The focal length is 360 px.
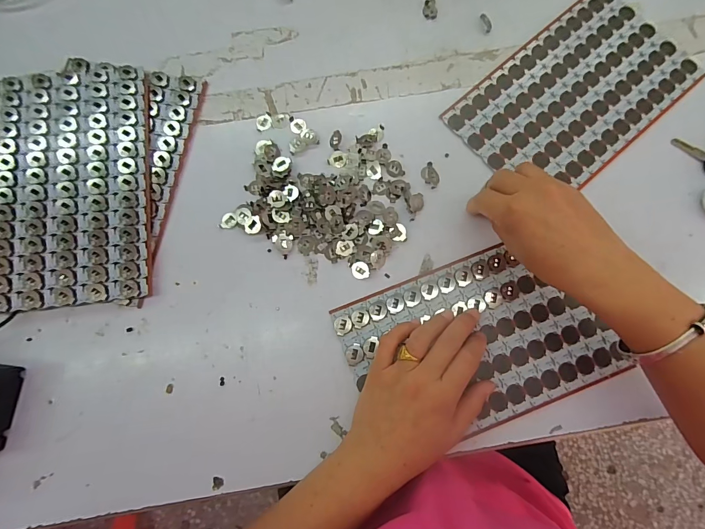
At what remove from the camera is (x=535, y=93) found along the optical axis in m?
0.39

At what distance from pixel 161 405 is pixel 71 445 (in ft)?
0.30

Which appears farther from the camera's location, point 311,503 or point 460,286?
point 460,286

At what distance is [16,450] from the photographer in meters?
0.35

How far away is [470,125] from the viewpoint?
388 mm

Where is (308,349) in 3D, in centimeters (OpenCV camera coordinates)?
(-4.1, 8.3, 35.0)

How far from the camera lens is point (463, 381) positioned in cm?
29.2

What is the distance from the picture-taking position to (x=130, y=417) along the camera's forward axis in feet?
1.14

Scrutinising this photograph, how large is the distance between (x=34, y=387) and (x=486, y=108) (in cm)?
53.2

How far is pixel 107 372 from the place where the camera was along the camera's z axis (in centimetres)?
35.3

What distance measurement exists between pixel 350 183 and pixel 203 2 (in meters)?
0.28

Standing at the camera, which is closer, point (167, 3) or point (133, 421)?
point (133, 421)

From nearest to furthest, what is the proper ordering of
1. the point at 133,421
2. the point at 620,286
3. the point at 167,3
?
the point at 620,286, the point at 133,421, the point at 167,3

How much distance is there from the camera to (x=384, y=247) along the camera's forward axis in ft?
1.19

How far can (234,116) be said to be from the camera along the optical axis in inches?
16.10

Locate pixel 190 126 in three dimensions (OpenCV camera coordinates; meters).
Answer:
(-0.169, -0.144, 0.406)

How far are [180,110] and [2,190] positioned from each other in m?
0.19

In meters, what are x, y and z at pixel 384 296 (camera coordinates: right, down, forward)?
(0.033, 0.032, 0.353)

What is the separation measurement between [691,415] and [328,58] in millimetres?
468

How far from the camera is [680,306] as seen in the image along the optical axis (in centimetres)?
23.9

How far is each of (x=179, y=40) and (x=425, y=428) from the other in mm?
478

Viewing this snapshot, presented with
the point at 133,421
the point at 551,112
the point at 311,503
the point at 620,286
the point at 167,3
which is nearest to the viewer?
the point at 620,286

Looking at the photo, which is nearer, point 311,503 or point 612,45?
point 311,503
